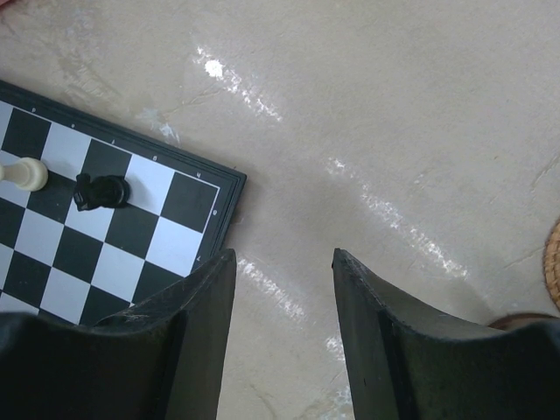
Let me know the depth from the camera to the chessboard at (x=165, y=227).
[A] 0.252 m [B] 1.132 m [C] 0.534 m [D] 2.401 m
[A]
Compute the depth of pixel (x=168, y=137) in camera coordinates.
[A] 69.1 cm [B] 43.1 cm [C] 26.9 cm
[C]
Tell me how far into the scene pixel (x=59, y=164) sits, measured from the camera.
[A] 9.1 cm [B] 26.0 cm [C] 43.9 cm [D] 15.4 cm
[B]
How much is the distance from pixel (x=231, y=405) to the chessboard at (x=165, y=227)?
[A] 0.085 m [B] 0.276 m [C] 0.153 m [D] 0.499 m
[C]
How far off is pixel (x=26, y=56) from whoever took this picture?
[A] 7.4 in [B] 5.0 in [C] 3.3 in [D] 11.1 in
[D]
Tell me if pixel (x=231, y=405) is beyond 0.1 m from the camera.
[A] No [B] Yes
[B]
